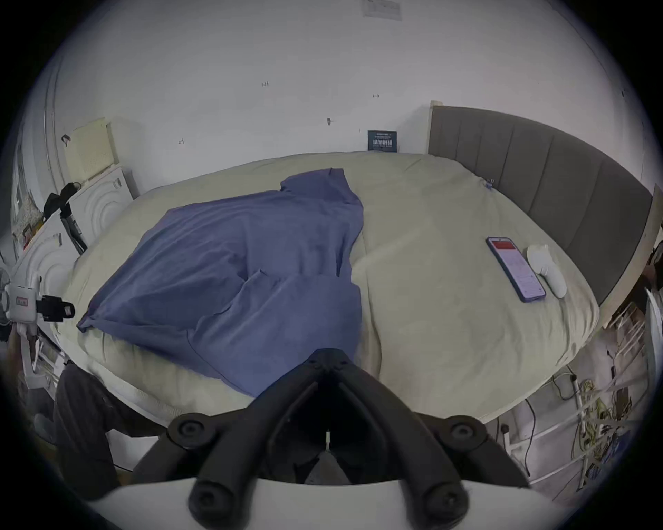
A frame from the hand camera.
Input: Estimate how far from the lens the surface at <205, 268> is.
Output: Somewhere near 0.299 m.
Input: between the surface at <410, 268> and the surface at <388, 136> which is further from camera
Output: The more distant is the surface at <388, 136>.
Input: Say the depth of the shirt at <233, 257>.
Output: It's roughly 0.318 m from the lens.
Input: What's farther from the viewpoint: the surface at <257, 111> or the surface at <469, 183>?
Output: The farther one is the surface at <257, 111>.
Input: At what distance from the camera does the surface at <328, 130> appear?
Output: Estimated at 0.947 m.
Input: Next, the distance between the shirt at <233, 257> and the surface at <388, 136>.
Output: Straight line: 1.113 m.
Input: Let me know the depth of the surface at <403, 278>.
Output: About 0.277 m.
